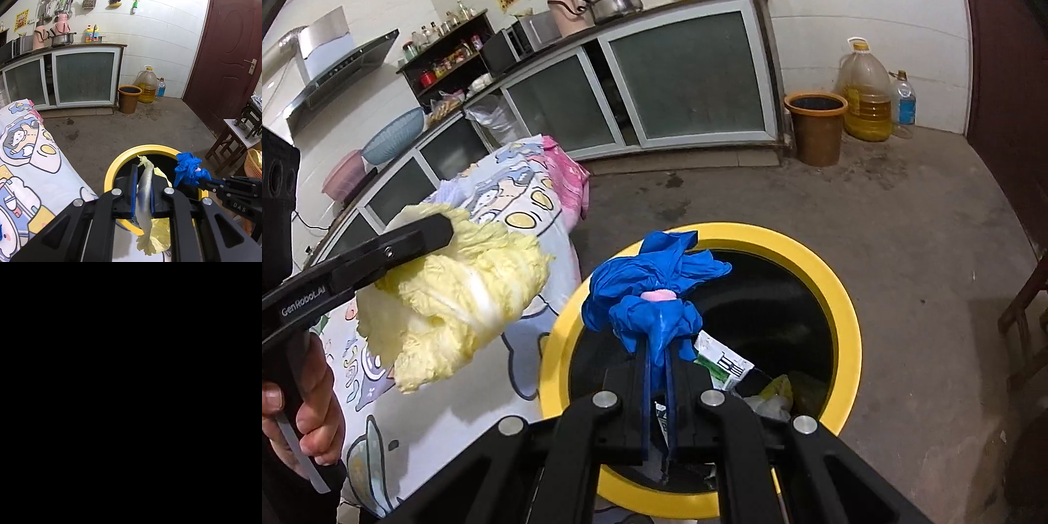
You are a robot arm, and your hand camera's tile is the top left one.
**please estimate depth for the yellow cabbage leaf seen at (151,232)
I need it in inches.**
3.2 in.

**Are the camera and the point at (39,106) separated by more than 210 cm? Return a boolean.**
False

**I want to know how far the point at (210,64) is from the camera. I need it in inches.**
48.9 in.

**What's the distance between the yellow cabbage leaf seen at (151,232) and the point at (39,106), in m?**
1.454 m.

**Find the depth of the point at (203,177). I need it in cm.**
17.1 cm.

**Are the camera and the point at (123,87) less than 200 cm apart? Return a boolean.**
True

